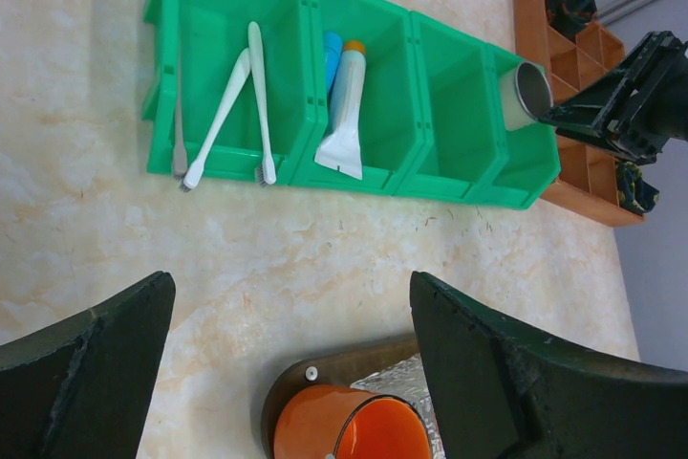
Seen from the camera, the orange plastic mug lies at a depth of 25.8 cm.
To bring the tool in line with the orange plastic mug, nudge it right.
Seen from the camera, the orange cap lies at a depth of 42.8 cm.
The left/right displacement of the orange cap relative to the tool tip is 6.7 cm right.
